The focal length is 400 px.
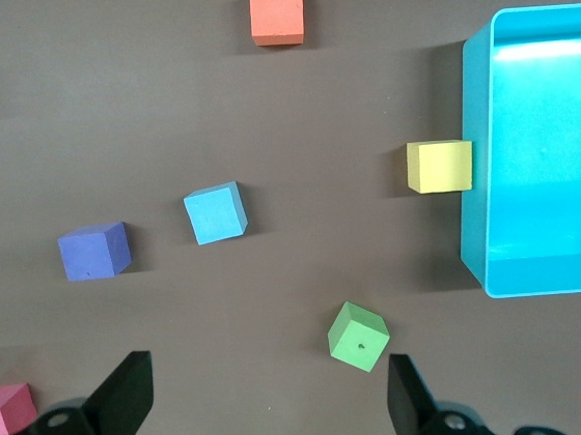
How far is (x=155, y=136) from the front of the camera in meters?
0.539

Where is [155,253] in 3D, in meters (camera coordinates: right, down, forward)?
(-0.193, 0.051, 0.576)

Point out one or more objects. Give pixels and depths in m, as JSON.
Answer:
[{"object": "green cube", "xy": [358, 337], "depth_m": 0.532}]

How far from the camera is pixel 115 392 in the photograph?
0.401 feet

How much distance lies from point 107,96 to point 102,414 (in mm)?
502

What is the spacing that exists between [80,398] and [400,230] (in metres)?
0.556

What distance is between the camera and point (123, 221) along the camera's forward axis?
0.566 m

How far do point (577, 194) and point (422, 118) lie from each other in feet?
0.799

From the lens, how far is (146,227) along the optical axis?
0.567m

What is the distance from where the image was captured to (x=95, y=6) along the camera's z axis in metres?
0.505

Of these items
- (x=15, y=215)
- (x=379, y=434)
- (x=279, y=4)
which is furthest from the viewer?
(x=379, y=434)

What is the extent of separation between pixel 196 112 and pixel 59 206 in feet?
0.773

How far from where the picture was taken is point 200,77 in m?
0.521

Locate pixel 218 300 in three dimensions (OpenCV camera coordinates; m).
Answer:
(-0.105, 0.122, 0.590)

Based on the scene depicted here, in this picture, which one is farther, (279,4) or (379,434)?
(379,434)

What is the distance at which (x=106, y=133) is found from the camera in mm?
539

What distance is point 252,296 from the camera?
587 millimetres

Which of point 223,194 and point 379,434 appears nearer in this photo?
point 223,194
